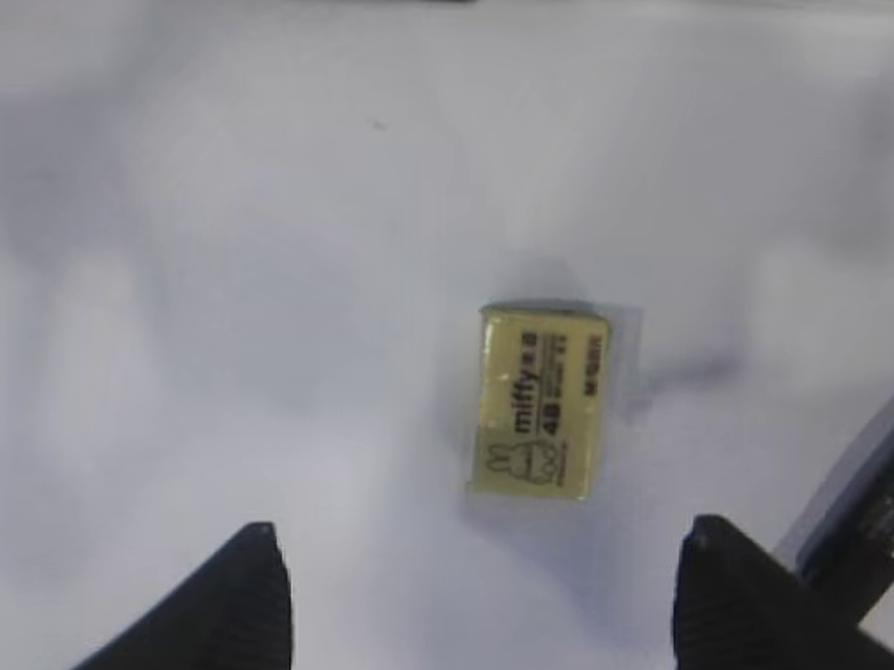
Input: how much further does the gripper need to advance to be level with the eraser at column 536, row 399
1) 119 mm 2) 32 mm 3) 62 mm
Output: 2) 32 mm
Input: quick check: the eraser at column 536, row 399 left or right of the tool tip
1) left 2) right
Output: 2) right
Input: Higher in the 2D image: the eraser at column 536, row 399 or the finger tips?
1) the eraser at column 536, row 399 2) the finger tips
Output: 1) the eraser at column 536, row 399
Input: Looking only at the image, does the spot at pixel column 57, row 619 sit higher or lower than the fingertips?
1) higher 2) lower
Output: 2) lower
